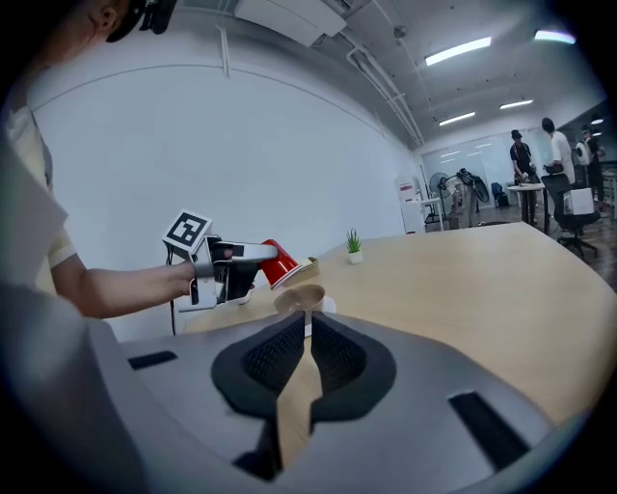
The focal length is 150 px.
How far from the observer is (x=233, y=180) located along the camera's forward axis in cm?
60.8

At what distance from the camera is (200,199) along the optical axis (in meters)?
0.512

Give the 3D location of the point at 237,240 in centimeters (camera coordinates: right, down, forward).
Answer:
(-31.0, -0.8, 60.2)

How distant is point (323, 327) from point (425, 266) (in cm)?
41.5

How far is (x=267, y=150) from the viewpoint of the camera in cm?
73.0

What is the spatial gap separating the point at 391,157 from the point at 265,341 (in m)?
3.129

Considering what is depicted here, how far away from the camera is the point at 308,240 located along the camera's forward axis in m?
0.852

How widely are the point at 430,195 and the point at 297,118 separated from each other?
14.606ft

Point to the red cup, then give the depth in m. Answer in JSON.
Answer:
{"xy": [279, 262], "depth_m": 0.244}

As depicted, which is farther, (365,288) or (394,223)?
(394,223)

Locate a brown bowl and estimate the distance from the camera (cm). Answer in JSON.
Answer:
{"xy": [298, 295], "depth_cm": 35.0}

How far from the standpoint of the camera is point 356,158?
135.9 cm

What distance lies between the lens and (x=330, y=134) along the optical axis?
1132 millimetres

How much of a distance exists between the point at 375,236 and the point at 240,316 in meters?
1.401

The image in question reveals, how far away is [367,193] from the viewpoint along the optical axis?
1.414 metres

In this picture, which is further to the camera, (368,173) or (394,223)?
(394,223)

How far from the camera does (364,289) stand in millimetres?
351

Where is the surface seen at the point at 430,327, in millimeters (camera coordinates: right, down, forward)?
(193, 134, 169)

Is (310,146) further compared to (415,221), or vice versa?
(415,221)
